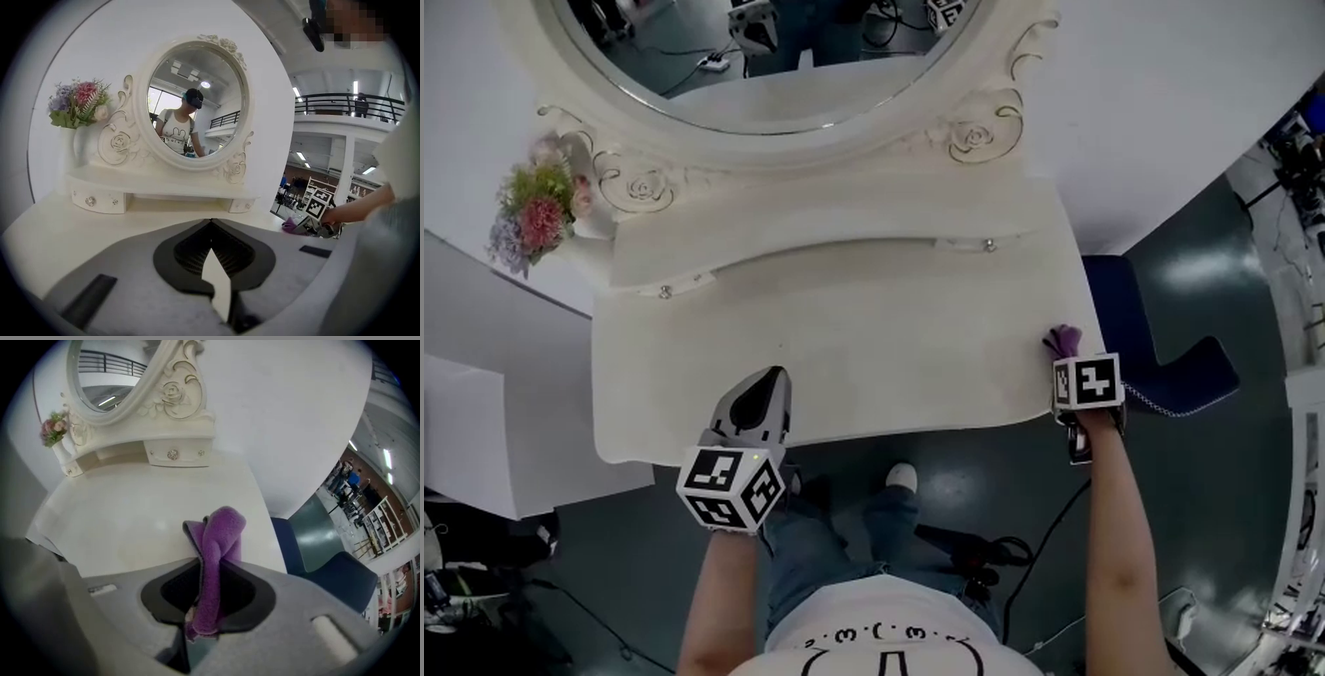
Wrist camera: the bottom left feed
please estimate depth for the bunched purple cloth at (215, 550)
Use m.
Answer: Roughly 0.096 metres
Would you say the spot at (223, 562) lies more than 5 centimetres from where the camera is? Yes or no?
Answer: Yes
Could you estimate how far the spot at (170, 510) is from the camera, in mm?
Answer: Roughly 164 millimetres
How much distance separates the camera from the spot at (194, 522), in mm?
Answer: Roughly 119 millimetres
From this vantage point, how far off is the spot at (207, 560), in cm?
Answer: Roughly 9.2 centimetres
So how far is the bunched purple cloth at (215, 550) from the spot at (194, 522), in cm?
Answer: Roughly 4.2 centimetres
